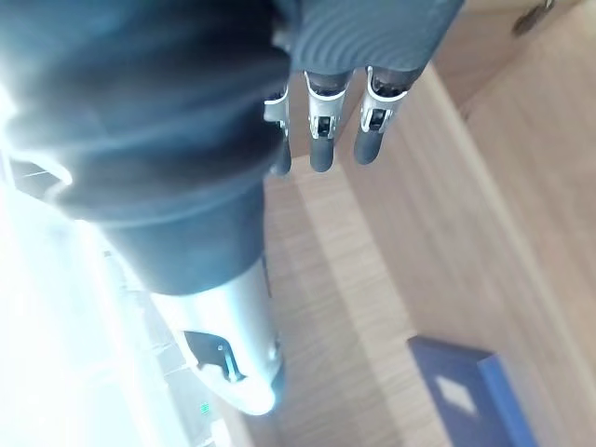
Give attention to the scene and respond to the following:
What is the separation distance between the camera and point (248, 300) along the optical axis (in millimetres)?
94

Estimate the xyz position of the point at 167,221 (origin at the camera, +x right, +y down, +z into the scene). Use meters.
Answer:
(-0.026, -0.003, 0.059)

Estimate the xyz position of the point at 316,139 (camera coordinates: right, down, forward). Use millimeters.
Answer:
(16, -57, 168)

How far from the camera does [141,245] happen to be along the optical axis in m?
0.063

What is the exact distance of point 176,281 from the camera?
0.237 ft

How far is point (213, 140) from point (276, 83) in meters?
0.019

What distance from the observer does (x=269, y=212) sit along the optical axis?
2.113 feet

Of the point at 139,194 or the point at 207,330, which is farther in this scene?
the point at 207,330

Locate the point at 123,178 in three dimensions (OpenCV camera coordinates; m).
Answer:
(-0.031, -0.010, 0.052)

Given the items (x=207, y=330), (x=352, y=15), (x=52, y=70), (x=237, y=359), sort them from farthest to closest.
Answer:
(x=237, y=359) → (x=207, y=330) → (x=352, y=15) → (x=52, y=70)

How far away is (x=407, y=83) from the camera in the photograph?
11.2cm

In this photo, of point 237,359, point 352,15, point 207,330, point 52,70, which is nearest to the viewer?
point 52,70

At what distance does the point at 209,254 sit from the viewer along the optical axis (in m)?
0.071

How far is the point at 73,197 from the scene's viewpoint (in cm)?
5.3

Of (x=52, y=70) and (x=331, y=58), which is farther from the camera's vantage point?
(x=331, y=58)

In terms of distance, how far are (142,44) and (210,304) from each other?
0.062 meters

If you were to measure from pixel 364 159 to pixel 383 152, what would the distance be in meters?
0.316

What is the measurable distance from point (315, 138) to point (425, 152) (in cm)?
29.0

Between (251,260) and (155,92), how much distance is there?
0.163 ft

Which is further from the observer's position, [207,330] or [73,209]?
[207,330]

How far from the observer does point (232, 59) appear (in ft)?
0.161

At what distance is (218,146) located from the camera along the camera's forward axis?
2.27 inches

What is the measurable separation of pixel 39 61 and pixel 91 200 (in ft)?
0.074
